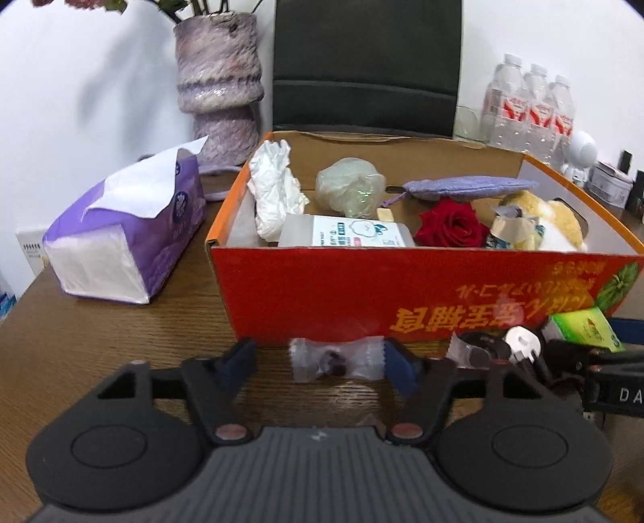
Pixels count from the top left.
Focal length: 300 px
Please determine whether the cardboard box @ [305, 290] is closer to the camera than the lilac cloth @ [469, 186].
Yes
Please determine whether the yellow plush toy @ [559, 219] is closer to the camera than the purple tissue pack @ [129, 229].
No
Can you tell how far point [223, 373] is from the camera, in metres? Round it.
0.11 metres or so.
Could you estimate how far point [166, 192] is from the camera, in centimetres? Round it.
It's about 19 centimetres away.
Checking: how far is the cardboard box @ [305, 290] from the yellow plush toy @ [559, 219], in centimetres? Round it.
approx 24 centimetres
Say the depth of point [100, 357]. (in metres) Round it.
It's roughly 0.15 metres from the lens.
